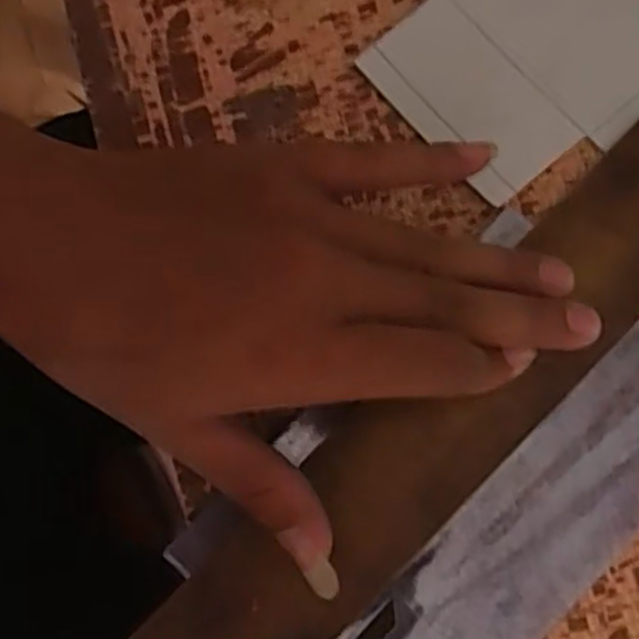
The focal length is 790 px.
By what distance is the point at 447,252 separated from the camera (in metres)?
0.256

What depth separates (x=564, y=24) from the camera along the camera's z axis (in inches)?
12.00

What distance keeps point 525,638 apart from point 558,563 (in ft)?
0.085

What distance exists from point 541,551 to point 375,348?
93 millimetres

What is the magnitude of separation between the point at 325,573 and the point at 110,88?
0.194m

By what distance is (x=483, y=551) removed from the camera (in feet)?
0.848

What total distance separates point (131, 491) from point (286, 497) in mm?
218

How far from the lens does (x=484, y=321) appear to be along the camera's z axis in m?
0.248

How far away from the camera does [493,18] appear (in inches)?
12.16

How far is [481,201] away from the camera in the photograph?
289 millimetres

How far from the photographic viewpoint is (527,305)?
10.22 inches

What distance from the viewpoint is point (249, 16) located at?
12.27 inches

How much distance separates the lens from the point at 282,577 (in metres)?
0.253

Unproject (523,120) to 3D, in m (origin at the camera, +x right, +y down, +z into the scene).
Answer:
(0.075, -0.073, 0.298)

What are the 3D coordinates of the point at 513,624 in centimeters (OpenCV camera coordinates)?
(6.2, 9.8, 25.2)

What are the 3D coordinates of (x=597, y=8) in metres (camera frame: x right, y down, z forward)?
(0.105, -0.117, 0.306)

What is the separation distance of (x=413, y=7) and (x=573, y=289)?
0.412ft

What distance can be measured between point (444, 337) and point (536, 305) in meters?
0.042
